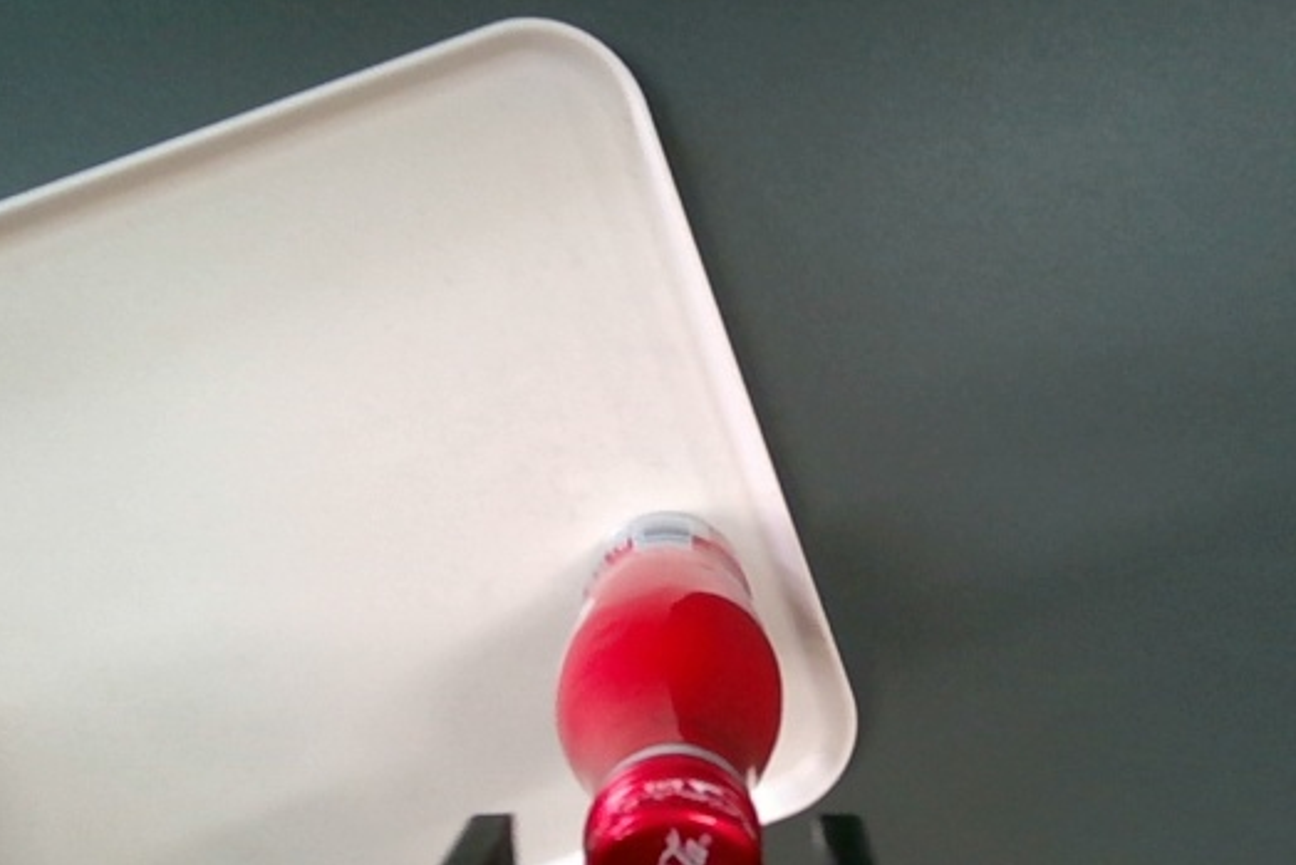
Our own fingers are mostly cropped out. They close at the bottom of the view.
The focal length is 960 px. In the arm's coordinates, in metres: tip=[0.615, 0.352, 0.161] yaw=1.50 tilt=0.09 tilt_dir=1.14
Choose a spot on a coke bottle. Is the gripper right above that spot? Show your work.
Coke bottle: at (665, 705)
Spot straight below the gripper: (652, 862)
Offset right in the image ≈ 0.004 m
Offset up in the image ≈ 0.016 m
Image right, in the arm's axes = (cos(yaw), sin(yaw)) = (cos(1.50), sin(1.50)) = (0.071, 0.997)
Image up, in the arm's axes = (-sin(yaw), cos(yaw)) = (-0.997, 0.071)
Move = offset right × image right + offset up × image up = 0.004 × (0.071, 0.997) + 0.016 × (-0.997, 0.071) = (-0.016, 0.005) m
New position = tip + move = (0.615, 0.352) + (-0.016, 0.005) = (0.599, 0.357) m
Length of the move = √((-0.016)² + 0.005²) = 0.017 m
Lined up (within 0.02 m)? 0.017 < 0.02, so yes
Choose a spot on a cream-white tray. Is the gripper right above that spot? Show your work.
Cream-white tray: at (281, 509)
Spot straight below the gripper: (652, 862)
Offset right in the image ≈ -0.116 m
Offset up in the image ≈ 0.039 m
Image right, in the arm's axes = (cos(yaw), sin(yaw)) = (cos(1.50), sin(1.50)) = (0.071, 0.997)
Image up, in the arm's axes = (-sin(yaw), cos(yaw)) = (-0.997, 0.071)
Move = offset right × image right + offset up × image up = -0.116 × (0.071, 0.997) + 0.039 × (-0.997, 0.071) = (-0.047, -0.113) m
New position = tip + move = (0.615, 0.352) + (-0.047, -0.113) = (0.568, 0.239) m
Length of the move = √((-0.047)² + (-0.113)²) = 0.122 m
Lined up (within 0.02 m)? 0.122 ≥ 0.02, so no
